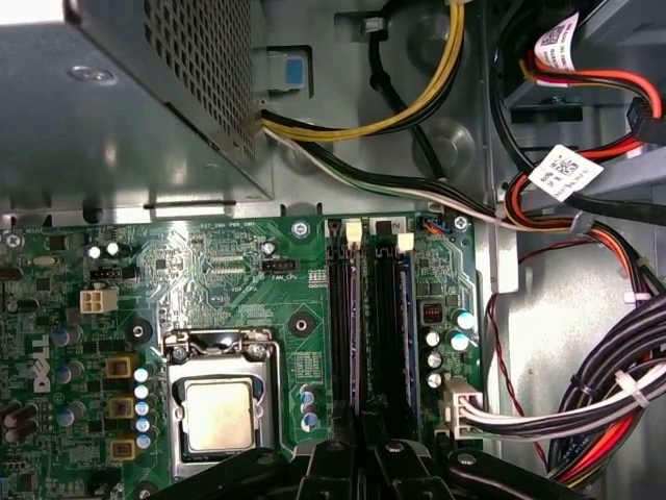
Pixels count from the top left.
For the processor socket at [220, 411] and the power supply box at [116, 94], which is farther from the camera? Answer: the processor socket
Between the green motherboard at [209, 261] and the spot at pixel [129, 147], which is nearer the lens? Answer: the spot at pixel [129, 147]
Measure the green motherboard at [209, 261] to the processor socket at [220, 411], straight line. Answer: 3 inches
